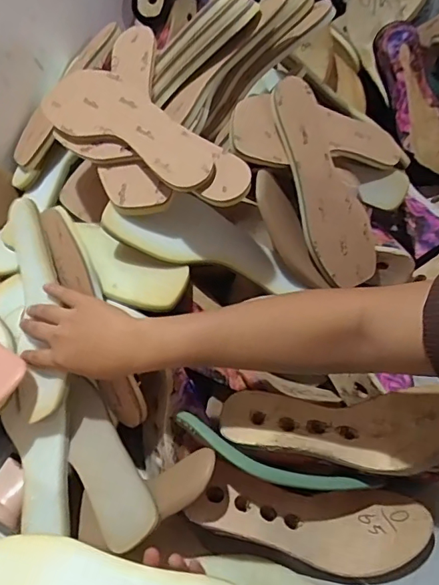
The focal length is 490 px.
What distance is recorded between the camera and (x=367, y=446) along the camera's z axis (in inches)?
18.88

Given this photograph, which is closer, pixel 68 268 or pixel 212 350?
pixel 212 350

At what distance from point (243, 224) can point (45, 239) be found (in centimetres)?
21.8

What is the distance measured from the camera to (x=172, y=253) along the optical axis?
0.519 metres

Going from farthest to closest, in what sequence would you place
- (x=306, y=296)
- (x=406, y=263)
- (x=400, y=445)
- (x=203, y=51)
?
1. (x=406, y=263)
2. (x=203, y=51)
3. (x=400, y=445)
4. (x=306, y=296)

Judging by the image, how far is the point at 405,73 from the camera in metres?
0.680

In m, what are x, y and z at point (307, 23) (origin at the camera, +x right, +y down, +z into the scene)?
(0.097, -0.296, 0.552)

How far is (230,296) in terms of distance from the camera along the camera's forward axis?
0.607 metres

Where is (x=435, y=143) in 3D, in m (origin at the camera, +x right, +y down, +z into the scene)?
(0.311, -0.215, 0.714)

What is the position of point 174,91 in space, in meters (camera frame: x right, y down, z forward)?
(-0.051, -0.224, 0.557)

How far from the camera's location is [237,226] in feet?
1.855

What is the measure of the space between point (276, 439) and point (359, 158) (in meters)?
0.348

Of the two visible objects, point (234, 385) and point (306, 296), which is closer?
point (306, 296)

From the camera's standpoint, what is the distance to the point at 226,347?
41.9cm

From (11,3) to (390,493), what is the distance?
74.9 cm

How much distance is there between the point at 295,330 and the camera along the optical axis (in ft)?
1.312

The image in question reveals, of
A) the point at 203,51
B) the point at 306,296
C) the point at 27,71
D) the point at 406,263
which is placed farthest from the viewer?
the point at 27,71

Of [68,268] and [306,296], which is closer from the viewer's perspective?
[306,296]

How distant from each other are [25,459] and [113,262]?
23.0 centimetres

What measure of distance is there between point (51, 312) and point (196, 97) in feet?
0.901

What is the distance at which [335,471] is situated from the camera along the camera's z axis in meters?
0.484

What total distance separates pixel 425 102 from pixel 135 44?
0.400m

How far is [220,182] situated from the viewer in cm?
46.5
